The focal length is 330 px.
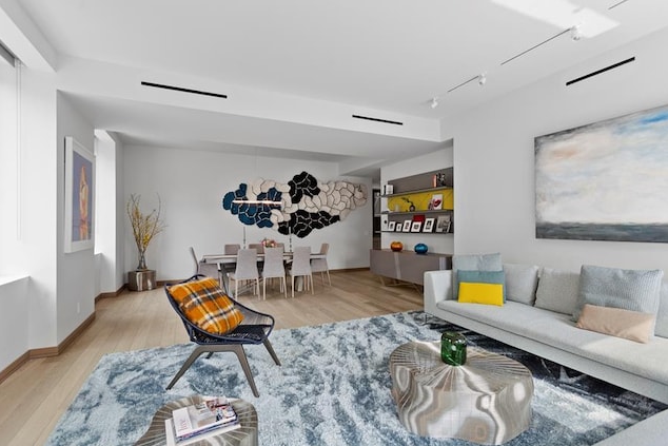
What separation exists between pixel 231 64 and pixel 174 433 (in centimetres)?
330

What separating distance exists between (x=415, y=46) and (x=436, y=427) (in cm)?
309

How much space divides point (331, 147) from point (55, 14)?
3.64 m

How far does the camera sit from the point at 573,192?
3.45 meters

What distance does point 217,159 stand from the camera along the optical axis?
286 inches

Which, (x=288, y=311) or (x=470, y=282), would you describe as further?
(x=288, y=311)

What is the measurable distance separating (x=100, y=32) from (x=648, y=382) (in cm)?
478

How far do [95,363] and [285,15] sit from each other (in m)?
3.40

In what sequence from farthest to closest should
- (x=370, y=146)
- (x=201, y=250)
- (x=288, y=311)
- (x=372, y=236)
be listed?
(x=372, y=236), (x=201, y=250), (x=370, y=146), (x=288, y=311)

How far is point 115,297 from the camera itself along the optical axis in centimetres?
556

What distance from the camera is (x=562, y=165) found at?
3558mm

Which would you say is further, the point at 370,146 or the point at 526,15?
the point at 370,146

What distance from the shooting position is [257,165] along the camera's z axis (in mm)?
7635

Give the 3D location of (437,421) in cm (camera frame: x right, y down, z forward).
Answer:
(59, 113, 190)

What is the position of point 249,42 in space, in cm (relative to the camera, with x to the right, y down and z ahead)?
(-78, -165, 307)

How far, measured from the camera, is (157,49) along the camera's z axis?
3.15 meters

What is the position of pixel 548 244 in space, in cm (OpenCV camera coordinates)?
(242, 24, 376)

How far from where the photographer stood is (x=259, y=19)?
2728mm

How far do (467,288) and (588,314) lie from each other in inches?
43.5

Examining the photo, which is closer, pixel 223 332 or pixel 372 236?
pixel 223 332

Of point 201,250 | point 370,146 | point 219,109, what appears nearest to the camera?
point 219,109

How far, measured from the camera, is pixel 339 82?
3.91 metres

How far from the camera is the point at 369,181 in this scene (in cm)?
911
